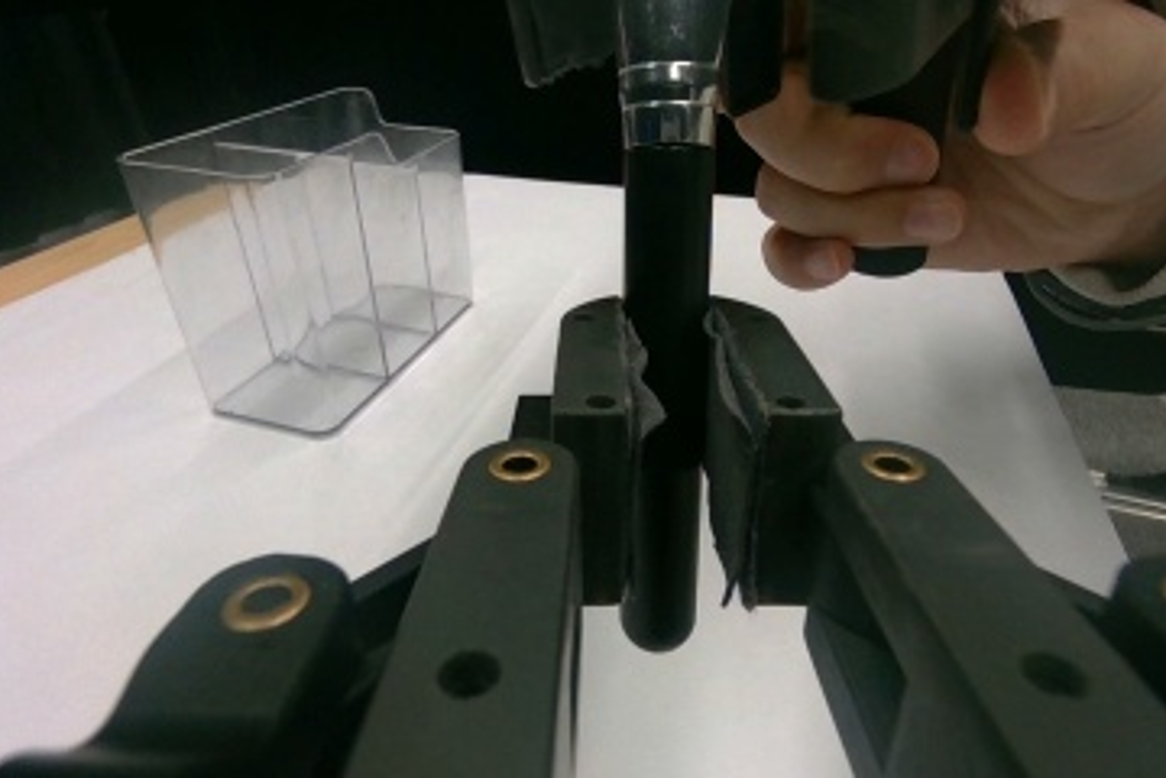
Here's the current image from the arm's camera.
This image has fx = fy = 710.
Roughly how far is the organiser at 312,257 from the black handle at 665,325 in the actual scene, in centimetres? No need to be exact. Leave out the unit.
19
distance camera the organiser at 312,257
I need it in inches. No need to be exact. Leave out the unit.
10
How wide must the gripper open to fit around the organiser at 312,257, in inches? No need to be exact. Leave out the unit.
5
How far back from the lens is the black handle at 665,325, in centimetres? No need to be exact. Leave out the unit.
10
